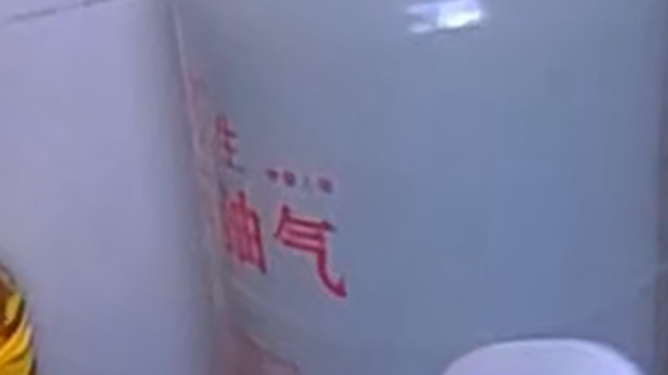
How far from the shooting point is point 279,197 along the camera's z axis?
883 mm

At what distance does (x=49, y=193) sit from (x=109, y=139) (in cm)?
8.1

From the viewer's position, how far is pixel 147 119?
1.116 metres

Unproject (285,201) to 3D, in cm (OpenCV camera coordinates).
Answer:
(-2.8, 0.8, 88.4)

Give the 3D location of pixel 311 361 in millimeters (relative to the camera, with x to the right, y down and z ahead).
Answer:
(-13, 105, 926)

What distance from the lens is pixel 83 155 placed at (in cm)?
115.1

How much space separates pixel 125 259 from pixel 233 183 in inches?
12.47

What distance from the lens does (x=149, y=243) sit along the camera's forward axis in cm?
119.4

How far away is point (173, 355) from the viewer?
126.3cm

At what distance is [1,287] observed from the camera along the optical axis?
1.079 meters

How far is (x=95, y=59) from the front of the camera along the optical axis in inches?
43.32

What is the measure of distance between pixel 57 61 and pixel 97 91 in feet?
0.117

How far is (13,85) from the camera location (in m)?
1.131

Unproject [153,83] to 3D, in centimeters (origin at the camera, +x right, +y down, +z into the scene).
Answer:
(-12.8, -7.4, 109.5)

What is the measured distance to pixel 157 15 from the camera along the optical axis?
106.7 cm
